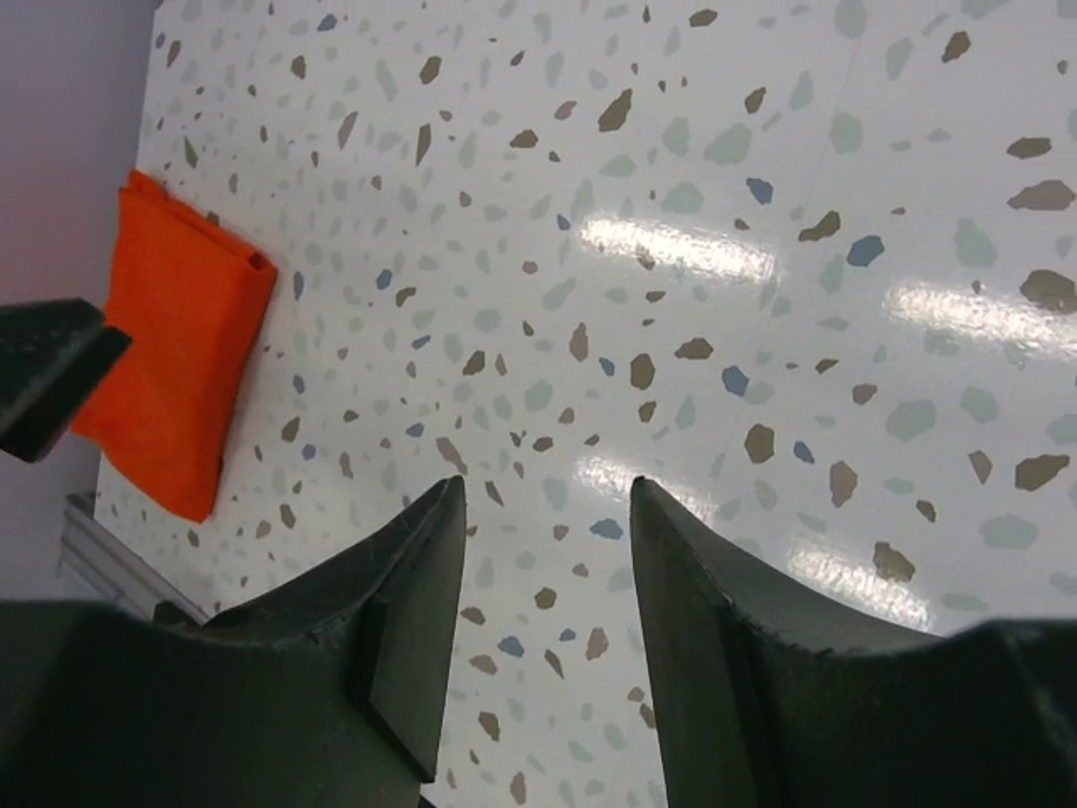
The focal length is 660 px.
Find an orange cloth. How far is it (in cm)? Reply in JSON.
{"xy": [192, 287], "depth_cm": 50.4}
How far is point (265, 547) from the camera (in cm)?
52.5
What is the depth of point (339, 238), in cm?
46.5
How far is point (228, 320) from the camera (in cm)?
48.8
